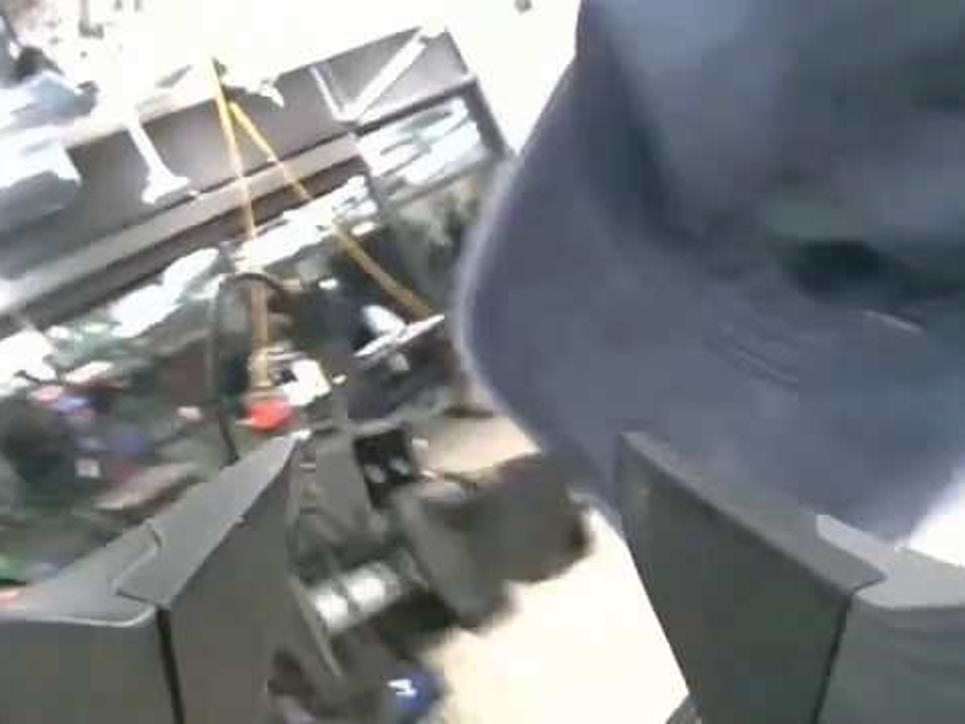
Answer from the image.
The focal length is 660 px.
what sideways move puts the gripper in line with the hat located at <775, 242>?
9.8cm to the right

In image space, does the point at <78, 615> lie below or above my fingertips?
Below

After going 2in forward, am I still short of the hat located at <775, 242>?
Yes

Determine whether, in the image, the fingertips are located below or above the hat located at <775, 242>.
Below

